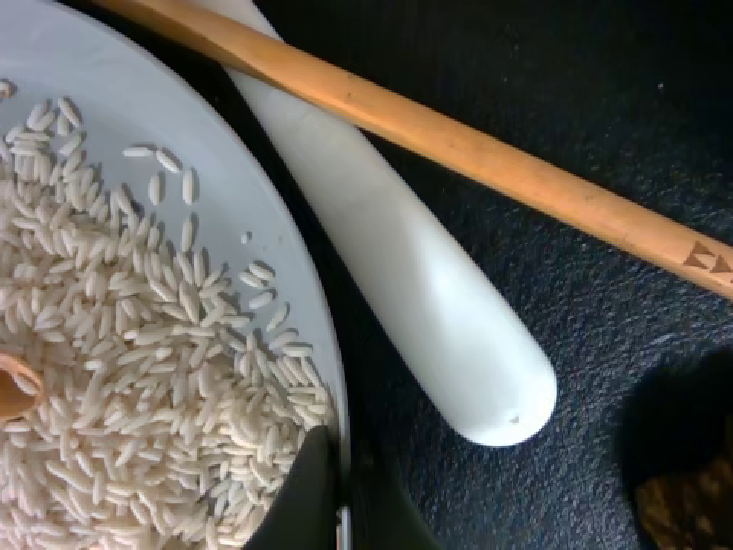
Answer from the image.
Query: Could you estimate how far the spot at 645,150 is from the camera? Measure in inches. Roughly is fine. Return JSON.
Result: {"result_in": 4}
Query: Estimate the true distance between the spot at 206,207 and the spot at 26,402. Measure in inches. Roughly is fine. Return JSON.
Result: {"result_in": 2}
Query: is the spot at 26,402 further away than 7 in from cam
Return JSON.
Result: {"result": false}
